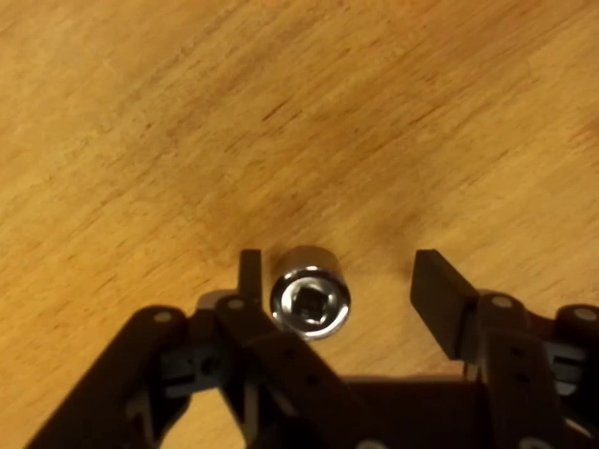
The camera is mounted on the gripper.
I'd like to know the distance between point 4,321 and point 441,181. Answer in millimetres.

My estimate is 184 mm.

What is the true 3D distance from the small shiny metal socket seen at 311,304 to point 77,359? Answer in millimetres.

About 107 mm.

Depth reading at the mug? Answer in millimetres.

No mug in view, so I can't say.

